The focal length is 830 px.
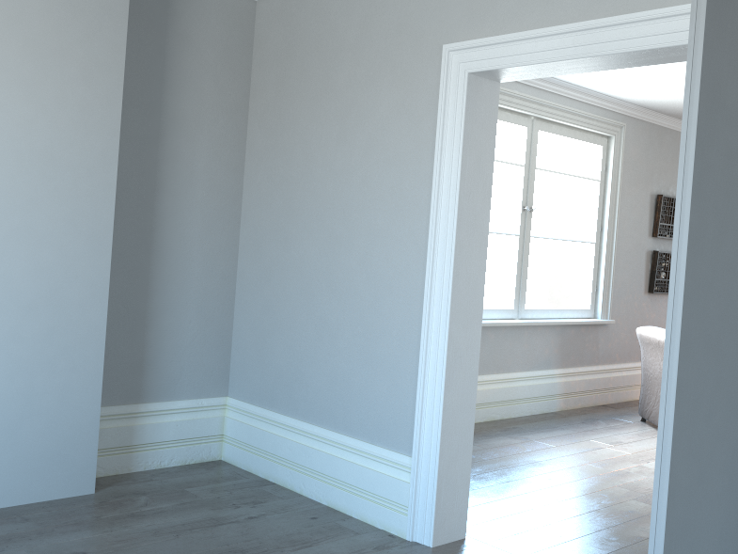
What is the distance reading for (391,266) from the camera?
12.8 feet

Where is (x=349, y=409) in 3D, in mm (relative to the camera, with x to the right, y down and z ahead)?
(-97, 648, 4100)

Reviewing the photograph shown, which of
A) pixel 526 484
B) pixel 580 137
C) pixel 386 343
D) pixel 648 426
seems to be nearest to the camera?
pixel 386 343

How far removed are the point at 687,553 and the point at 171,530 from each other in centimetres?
225

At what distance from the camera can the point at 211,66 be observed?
182 inches

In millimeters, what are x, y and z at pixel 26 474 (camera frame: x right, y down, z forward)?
(-1557, 898, 3821)

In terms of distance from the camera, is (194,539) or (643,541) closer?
(194,539)

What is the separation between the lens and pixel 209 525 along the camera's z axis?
147 inches

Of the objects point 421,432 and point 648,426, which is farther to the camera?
point 648,426

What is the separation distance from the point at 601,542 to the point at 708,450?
1844 millimetres

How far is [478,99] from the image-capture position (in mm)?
3641

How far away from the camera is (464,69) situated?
359 cm

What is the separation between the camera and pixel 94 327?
13.1ft

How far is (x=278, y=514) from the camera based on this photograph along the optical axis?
13.0 feet

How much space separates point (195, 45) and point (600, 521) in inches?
129

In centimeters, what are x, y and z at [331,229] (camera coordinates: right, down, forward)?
(-19, -24, 423)

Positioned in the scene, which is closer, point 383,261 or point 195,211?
point 383,261

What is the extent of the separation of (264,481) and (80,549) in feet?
4.15

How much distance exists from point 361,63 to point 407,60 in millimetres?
323

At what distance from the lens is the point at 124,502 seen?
13.0 feet

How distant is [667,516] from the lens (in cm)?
213

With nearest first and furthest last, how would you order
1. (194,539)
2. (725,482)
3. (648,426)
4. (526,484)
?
(725,482) → (194,539) → (526,484) → (648,426)

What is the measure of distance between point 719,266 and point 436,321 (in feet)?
5.28
